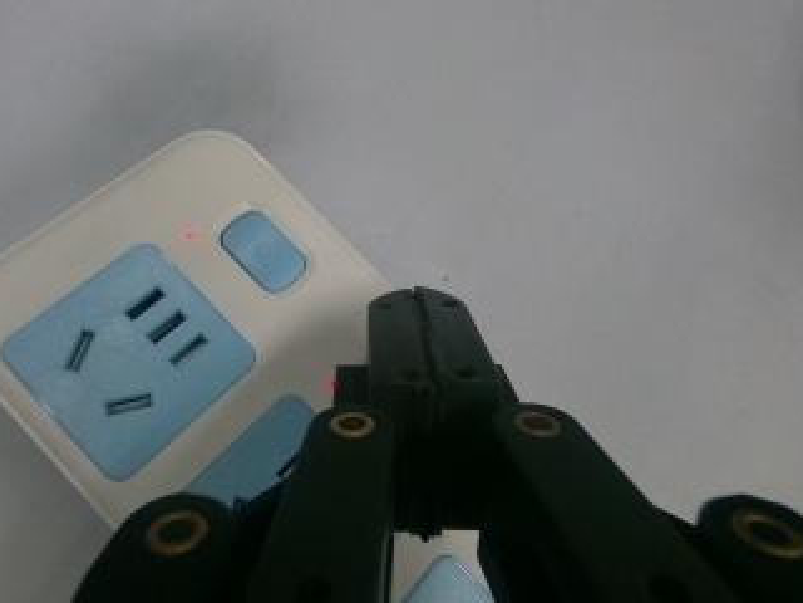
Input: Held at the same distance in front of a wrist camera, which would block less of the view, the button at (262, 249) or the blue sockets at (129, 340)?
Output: the button
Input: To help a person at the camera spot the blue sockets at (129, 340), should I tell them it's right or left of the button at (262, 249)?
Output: left
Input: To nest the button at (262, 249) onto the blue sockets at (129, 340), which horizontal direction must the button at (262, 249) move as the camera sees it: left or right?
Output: left
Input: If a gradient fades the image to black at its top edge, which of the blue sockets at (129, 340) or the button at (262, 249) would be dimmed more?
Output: the button
